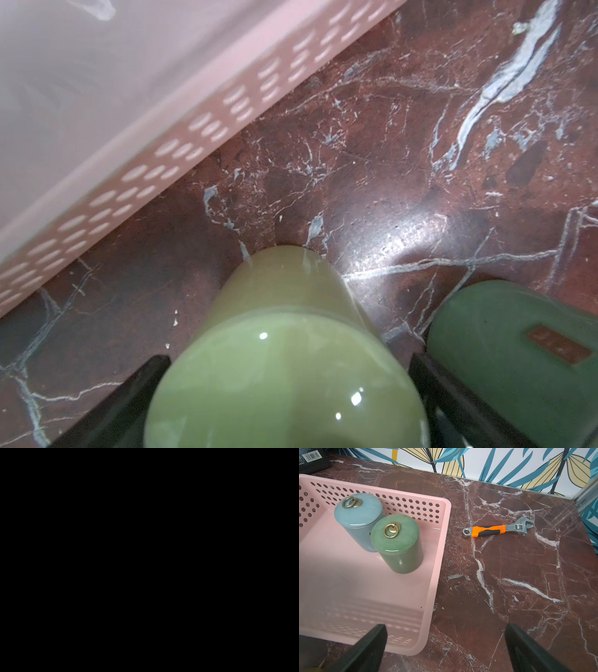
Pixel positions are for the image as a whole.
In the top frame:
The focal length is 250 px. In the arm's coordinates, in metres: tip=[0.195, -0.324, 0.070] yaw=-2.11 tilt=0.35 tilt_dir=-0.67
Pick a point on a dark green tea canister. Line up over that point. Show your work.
Dark green tea canister: pixel (514, 349)
Spot straight below the gripper: (285, 297)
Gap right in the picture ≈ 0.098 m
Gap up in the picture ≈ -0.004 m
Picture right, in the arm's axes = (cos(yaw), sin(yaw)) = (cos(-2.11), sin(-2.11)) = (-0.513, -0.858)
Picture up, in the arm's axes = (-sin(yaw), cos(yaw)) = (0.858, -0.513)
Move = gap right × picture right + gap up × picture up = 0.098 × (-0.513, -0.858) + (-0.004) × (0.858, -0.513) = (-0.054, -0.082) m
Target = tip + move = (0.195, -0.324) + (-0.054, -0.082) = (0.141, -0.406) m
Length of the move = √((-0.054)² + (-0.082)²) = 0.098 m
Already lined up (within 0.02 m)? 0.098 ≥ 0.02, so no
